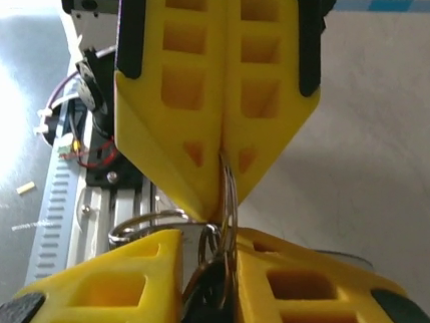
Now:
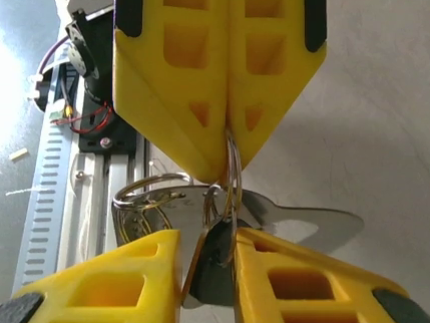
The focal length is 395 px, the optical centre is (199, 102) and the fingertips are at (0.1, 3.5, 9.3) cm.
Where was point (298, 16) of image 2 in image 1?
[292, 62]
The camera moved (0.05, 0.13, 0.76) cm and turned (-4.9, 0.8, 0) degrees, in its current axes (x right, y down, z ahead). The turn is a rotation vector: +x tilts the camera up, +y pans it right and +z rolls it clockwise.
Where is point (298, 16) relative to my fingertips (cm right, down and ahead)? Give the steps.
Match in image 1: (292, 62)
Lens distortion: small
Without the rotation = (292, 62) rotated by (4.9, -0.8, 0) degrees = (287, 28)
Disparity in y = 28 - 16 = 12 px
Pixels from centre = 28 - 102 = -74 px
Depth = (focal length * move down - pixels from centre * move ahead) / disparity = (395 * 0.13 - (-74) * 0.76) / 12 = (51.35 - (-56.24)) / 12 = 107.59 / 12 = 9.0 cm
Right of the camera = (x - centre x) * depth / focal length = (298 - 199) * 9.0 / 395 = 2.3 cm
Down from the camera = (y - centre y) * depth / focal length = (16 - 102) * 9.0 / 395 = -2.0 cm
From the fingertips = (right, down, depth) - fingertips = (2.3, -2.0, 9.0) - (0.1, 3.5, 9.3) = (2.2, -5.5, -0.3) cm
Would closing now pinch that exact spot? no
